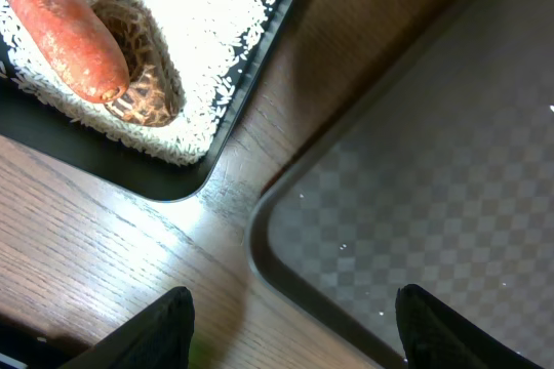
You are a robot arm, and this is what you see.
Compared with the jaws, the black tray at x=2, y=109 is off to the left.
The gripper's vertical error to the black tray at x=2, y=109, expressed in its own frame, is 3.3 centimetres up.
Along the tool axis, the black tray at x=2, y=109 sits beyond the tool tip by 9.8 centimetres.
